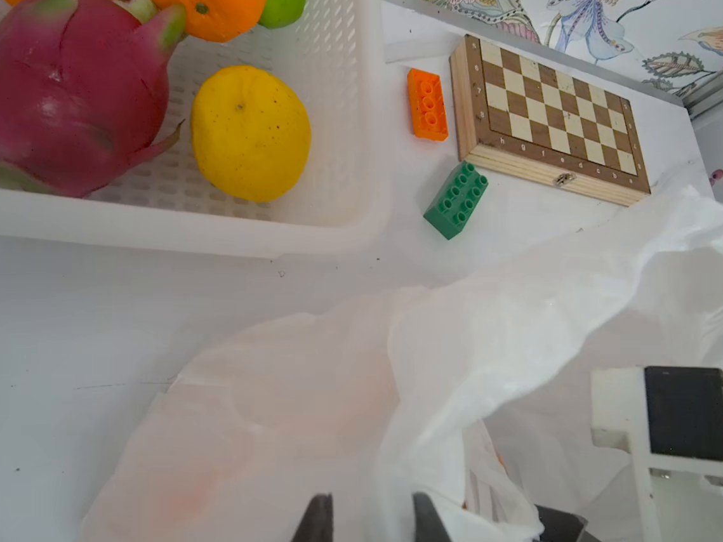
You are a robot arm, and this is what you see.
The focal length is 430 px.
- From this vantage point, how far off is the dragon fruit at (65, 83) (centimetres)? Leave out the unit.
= 20.2
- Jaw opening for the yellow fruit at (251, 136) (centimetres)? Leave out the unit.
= 6.9
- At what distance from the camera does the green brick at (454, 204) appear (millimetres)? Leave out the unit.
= 373
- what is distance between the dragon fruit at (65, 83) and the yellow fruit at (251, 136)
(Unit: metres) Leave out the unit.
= 0.088
